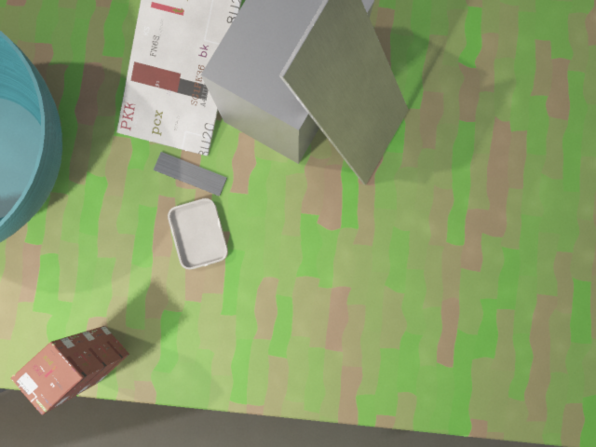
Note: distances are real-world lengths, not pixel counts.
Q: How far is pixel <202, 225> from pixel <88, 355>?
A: around 187 mm
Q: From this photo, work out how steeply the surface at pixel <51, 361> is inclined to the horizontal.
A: around 0 degrees
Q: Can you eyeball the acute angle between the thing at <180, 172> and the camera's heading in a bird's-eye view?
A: around 69 degrees
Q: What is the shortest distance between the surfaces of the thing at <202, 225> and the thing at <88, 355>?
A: around 112 mm
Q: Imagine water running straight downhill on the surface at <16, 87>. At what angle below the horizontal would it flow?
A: around 56 degrees
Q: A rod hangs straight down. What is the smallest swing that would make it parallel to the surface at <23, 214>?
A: around 8 degrees
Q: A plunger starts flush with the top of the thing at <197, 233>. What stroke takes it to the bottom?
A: around 10 mm
